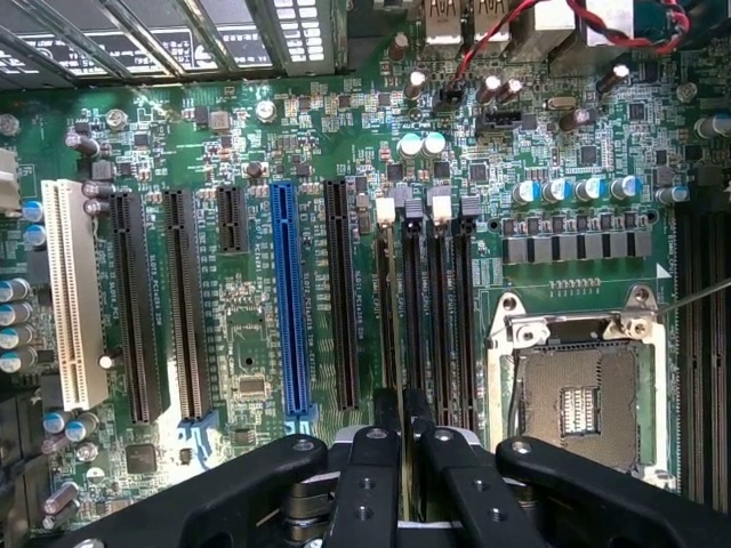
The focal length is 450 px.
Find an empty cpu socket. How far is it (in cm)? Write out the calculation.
Position in the image: (584, 401)
Edges: (486, 364), (665, 401)
Size in the image = √((665 − 486)² + (401 − 364)²) = 183 px
Actual size ≈ 8.0 cm
Depth = focal length × actual size ÷ size in the image = 450 × 8.0 ÷ 183 = 19.7 cm
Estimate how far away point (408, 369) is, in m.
0.183
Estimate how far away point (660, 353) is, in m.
0.187
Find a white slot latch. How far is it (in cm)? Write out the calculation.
Position in the image: (385, 211)
Edges: (384, 197), (386, 227)
Size in the image = √((386 − 384)² + (227 − 197)²) = 30 px
Actual size ≈ 1.1 cm
Depth = focal length × actual size ÷ size in the image = 450 × 1.1 ÷ 30 = 16.5 cm
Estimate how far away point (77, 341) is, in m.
0.165
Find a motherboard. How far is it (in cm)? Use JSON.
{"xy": [250, 343], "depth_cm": 18.3}
